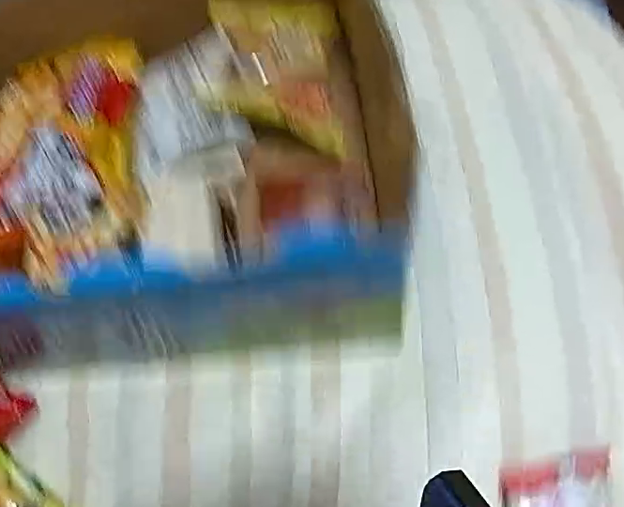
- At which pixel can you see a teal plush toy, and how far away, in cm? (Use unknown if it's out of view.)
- unknown
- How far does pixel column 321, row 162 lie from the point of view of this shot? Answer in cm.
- Roughly 33.9 cm.
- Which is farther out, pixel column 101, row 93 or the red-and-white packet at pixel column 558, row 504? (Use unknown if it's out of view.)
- Pixel column 101, row 93.
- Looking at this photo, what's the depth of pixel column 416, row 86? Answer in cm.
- Roughly 36.9 cm.
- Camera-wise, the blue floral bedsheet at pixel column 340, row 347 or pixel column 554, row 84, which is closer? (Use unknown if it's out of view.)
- unknown
